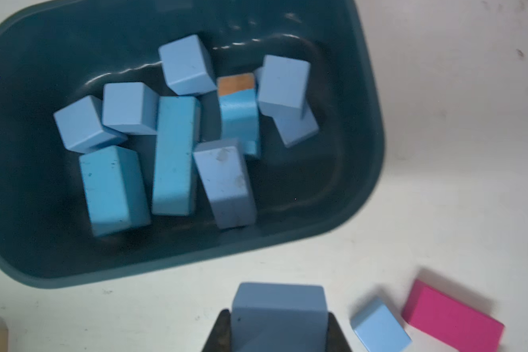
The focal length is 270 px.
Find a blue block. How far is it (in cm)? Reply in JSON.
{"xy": [111, 171], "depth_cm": 19.4}
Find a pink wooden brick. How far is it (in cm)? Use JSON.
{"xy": [469, 331], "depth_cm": 18.6}
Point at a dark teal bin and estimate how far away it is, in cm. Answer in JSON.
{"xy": [260, 3], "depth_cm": 20.4}
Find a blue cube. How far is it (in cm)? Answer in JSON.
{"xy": [129, 108], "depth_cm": 19.6}
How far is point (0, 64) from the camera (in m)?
0.180
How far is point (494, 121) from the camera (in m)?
0.213
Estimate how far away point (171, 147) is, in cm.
20.9
